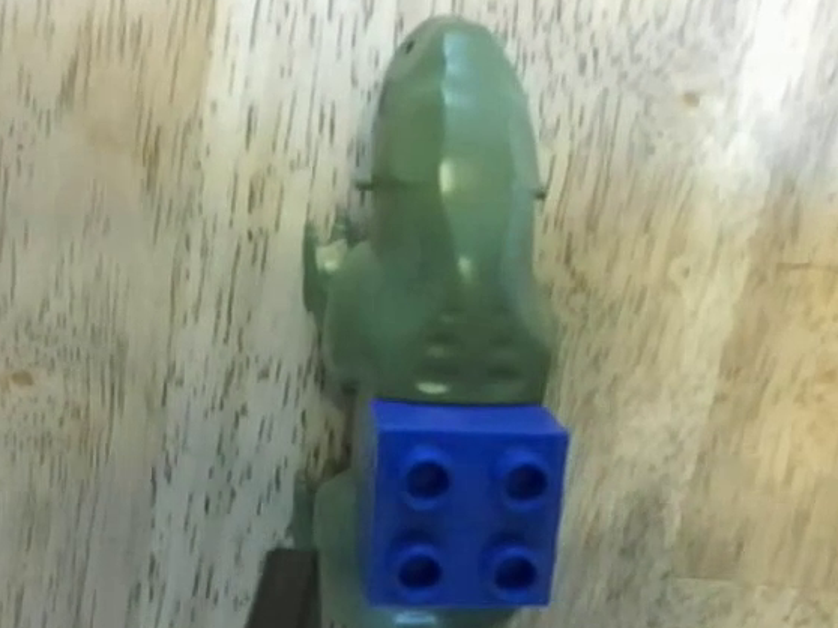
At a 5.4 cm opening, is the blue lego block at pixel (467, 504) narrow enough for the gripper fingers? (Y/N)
Y
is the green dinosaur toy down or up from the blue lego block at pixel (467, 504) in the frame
up
